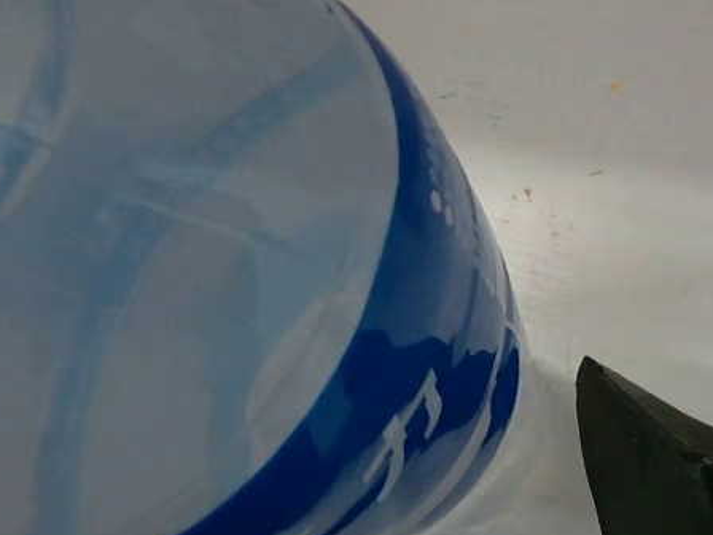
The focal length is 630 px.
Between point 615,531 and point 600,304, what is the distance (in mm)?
96

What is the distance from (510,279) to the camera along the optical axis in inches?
8.19

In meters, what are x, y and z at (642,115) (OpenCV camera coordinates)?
(0.100, -0.053, 0.212)

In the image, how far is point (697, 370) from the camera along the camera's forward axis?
7.02 inches

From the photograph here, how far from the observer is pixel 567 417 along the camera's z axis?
18.7cm

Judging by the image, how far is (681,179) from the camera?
20.0 cm

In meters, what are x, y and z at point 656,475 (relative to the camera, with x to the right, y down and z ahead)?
(0.047, 0.033, 0.092)

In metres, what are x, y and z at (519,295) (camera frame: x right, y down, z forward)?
(0.055, 0.009, 0.205)

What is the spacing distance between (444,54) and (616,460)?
0.183 metres

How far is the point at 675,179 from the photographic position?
0.201 metres

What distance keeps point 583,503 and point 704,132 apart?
129mm

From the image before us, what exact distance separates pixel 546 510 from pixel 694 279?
86mm

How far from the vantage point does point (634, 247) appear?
0.649 feet

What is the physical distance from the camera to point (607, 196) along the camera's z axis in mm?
207

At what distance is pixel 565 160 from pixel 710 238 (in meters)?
0.055

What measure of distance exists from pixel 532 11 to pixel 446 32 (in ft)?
0.113

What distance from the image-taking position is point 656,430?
0.305 ft

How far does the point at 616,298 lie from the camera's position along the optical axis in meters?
0.194

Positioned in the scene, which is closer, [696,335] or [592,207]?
[696,335]
